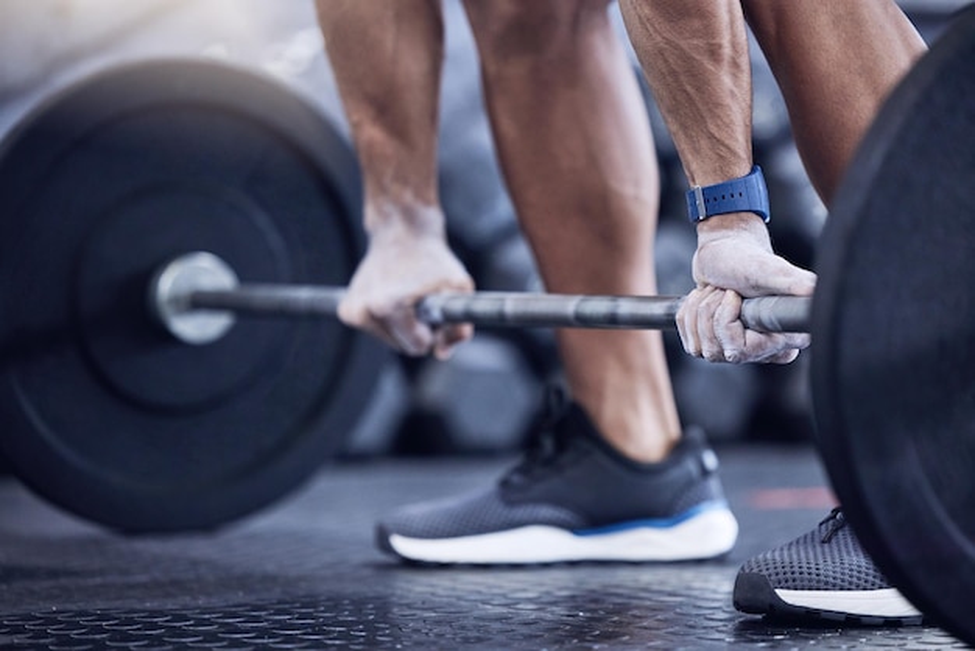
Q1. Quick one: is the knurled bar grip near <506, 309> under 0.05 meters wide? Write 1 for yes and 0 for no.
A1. 1

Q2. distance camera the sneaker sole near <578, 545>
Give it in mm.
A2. Looks like 1892 millimeters.

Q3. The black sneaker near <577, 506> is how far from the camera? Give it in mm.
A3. Depth: 1893 millimeters.

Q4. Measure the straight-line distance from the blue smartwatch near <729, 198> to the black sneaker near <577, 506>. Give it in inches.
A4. The distance is about 18.1 inches.

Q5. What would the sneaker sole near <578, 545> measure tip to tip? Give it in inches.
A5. It measures roughly 12.6 inches.

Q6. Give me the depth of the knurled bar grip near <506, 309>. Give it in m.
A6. Approximately 1.731 meters.

